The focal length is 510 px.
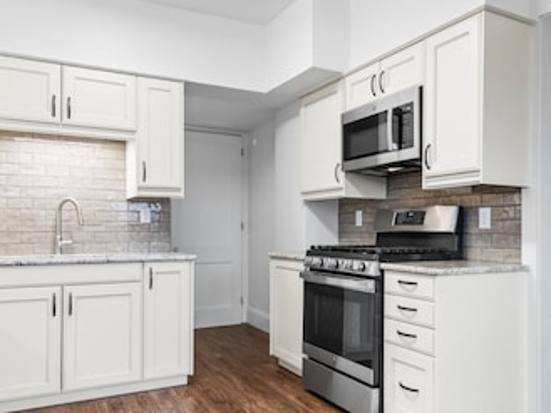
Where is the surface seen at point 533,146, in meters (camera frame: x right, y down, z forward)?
(1.34, -0.31, 2.60)

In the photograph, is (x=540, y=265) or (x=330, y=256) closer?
(x=540, y=265)

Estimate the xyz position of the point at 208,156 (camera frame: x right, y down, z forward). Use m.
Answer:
(-0.71, -0.54, 5.70)

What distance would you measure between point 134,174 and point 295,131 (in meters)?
1.48

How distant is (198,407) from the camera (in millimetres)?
3045

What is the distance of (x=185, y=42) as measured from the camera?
3871mm

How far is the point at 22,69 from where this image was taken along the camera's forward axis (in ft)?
11.3

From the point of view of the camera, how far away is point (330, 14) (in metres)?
3.59

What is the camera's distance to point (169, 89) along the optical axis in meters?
3.82

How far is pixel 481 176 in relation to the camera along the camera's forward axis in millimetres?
2483

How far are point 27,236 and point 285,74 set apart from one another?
2.14m

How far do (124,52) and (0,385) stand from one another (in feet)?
7.42

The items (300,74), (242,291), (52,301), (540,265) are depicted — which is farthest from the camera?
(242,291)

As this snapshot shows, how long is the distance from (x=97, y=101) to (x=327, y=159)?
5.39 feet

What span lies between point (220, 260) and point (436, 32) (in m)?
3.58

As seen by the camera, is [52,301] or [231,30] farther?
[231,30]

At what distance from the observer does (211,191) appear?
5689 millimetres

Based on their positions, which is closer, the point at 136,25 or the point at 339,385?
the point at 339,385

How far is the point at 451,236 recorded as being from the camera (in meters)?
3.05

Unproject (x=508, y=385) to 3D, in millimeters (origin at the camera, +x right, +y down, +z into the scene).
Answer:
(1192, 916, 2500)

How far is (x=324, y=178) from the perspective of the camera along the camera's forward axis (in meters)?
3.86

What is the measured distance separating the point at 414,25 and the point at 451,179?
0.96 meters

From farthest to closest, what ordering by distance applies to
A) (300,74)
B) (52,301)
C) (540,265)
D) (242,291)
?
(242,291), (300,74), (52,301), (540,265)
